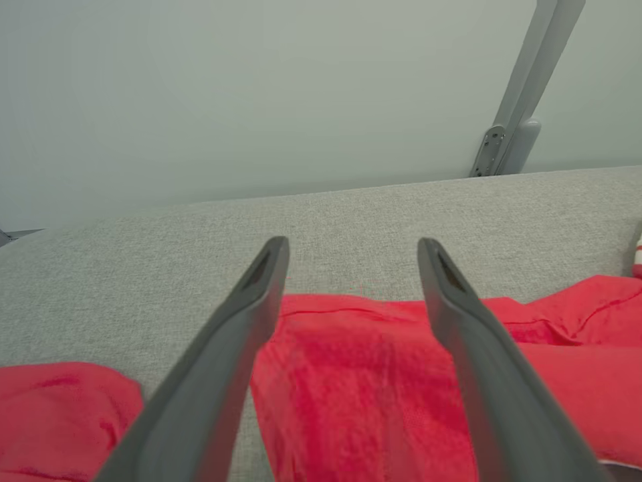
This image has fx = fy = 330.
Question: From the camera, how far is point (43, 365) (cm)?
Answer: 19.8 cm

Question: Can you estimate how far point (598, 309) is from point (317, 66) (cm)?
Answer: 42.1 cm

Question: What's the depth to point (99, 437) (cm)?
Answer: 16.1 cm

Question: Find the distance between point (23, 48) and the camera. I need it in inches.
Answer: 16.3 in

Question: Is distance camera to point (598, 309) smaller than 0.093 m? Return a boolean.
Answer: False

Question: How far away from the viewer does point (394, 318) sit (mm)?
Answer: 194 mm

